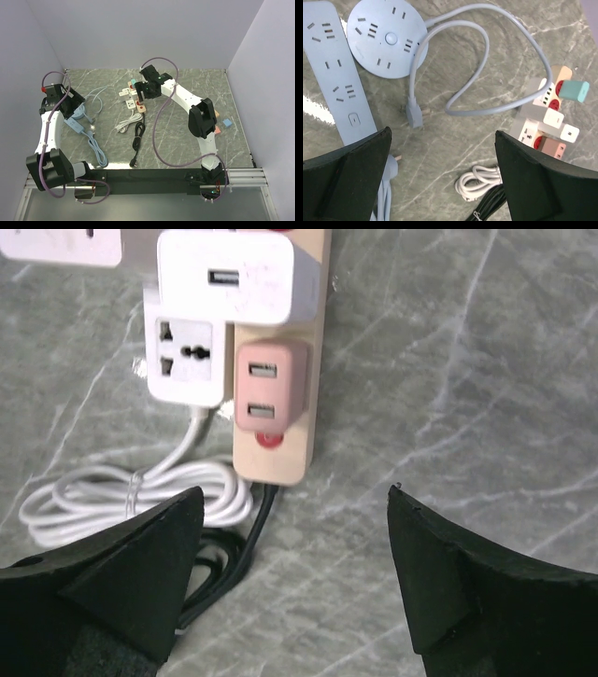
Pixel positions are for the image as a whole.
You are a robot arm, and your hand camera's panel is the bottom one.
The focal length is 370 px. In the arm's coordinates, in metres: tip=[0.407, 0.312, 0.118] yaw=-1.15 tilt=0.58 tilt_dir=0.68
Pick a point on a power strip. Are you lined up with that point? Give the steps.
Power strip: at (289, 461)
Where the gripper would land: (324, 433)
Gap right in the picture ≈ -0.017 m
Gap up in the picture ≈ -0.011 m
Picture right, in the arm's axes = (cos(yaw), sin(yaw)) = (cos(-1.15), sin(-1.15)) = (0.408, -0.913)
Picture up, in the arm's axes = (-sin(yaw), cos(yaw)) = (0.913, 0.408)
Move = gap right × picture right + gap up × picture up = -0.017 × (0.408, -0.913) + (-0.011) × (0.913, 0.408) = (-0.017, 0.011) m
Target = tip + move = (0.407, 0.312) + (-0.017, 0.011) = (0.390, 0.323) m
Distance to move = √((-0.017)² + 0.011²) = 0.02025 m
Lined up (within 0.02 m)? 0.02025 ≥ 0.02, so no
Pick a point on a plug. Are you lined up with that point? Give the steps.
Plug: at (271, 386)
Where the gripper would land: (324, 433)
Gap right in the picture ≈ -0.013 m
Gap up in the picture ≈ 0.041 m
Picture right, in the arm's axes = (cos(yaw), sin(yaw)) = (cos(-1.15), sin(-1.15)) = (0.408, -0.913)
Picture up, in the arm's axes = (-sin(yaw), cos(yaw)) = (0.913, 0.408)
Move = gap right × picture right + gap up × picture up = -0.013 × (0.408, -0.913) + 0.041 × (0.913, 0.408) = (0.032, 0.029) m
Target = tip + move = (0.407, 0.312) + (0.032, 0.029) = (0.439, 0.341) m
Distance to move = √(0.032² + 0.029²) = 0.043 m
Lined up (within 0.02 m)? 0.043 ≥ 0.02, so no
